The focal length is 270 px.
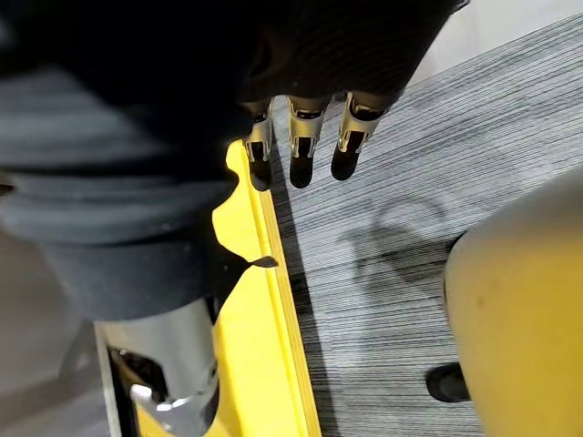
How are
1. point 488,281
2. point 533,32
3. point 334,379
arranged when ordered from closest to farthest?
point 488,281
point 533,32
point 334,379

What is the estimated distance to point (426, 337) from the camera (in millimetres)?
527

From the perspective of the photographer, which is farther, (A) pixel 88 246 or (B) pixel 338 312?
(B) pixel 338 312

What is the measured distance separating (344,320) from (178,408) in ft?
1.904

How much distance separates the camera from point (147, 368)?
0.070 meters

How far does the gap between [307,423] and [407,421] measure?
22.4cm

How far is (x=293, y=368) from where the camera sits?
18.88 inches

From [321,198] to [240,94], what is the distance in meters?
0.593

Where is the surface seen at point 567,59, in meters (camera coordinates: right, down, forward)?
(0.469, -0.283, 0.429)

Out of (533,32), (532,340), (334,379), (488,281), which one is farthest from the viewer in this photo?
(334,379)

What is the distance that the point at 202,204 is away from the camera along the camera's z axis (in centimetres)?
6.5

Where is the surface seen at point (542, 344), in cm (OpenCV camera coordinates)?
(11.8, 5.2, 12.3)

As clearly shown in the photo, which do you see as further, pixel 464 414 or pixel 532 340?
pixel 464 414

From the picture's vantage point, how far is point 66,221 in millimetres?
53

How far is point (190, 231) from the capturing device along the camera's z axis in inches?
2.65

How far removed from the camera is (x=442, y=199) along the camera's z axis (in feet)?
1.705

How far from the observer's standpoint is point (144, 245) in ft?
0.199

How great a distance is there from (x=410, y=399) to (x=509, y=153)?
496 mm

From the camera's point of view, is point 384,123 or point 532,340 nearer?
point 532,340

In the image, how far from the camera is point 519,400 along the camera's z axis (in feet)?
0.442

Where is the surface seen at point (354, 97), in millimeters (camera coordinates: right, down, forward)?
(25, -46, 95)

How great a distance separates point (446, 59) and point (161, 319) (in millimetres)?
604

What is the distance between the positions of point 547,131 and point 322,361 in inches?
24.37
